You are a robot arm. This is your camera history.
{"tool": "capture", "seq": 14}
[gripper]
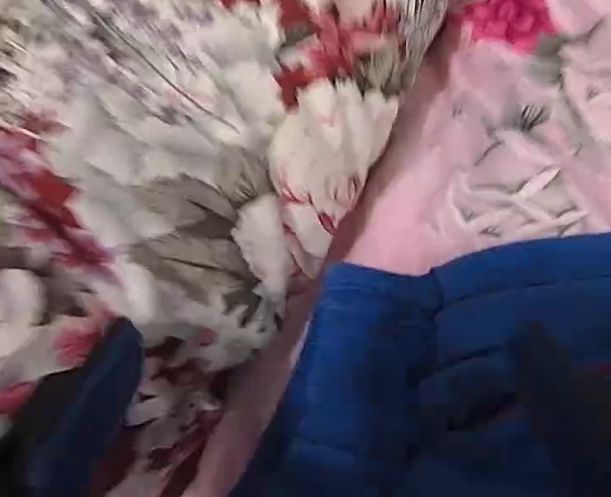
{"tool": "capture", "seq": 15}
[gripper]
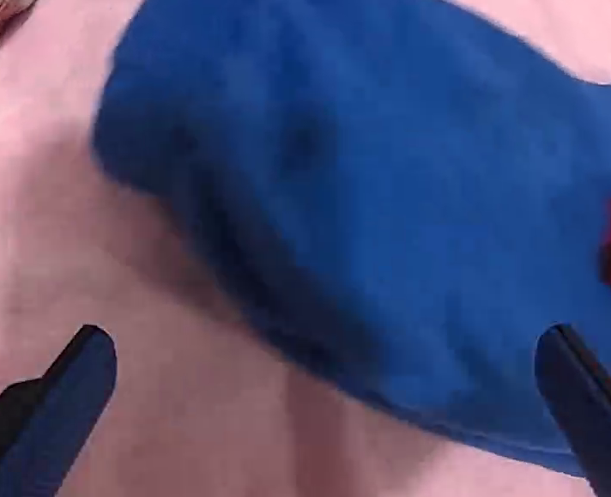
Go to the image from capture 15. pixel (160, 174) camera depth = 14.1 centimeters.
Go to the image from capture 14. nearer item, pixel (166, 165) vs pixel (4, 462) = Pixel (4, 462).
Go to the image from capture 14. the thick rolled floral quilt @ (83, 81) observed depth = 13.2 centimeters.
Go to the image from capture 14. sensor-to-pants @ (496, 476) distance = 12.1 centimeters.
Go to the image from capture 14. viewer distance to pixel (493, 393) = 14.1 centimeters.
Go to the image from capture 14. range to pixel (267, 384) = 17.4 centimeters.
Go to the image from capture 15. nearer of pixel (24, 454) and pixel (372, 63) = Pixel (24, 454).
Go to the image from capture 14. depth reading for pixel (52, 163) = 12.4 centimeters.
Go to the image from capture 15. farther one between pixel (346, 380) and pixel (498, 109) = Pixel (498, 109).
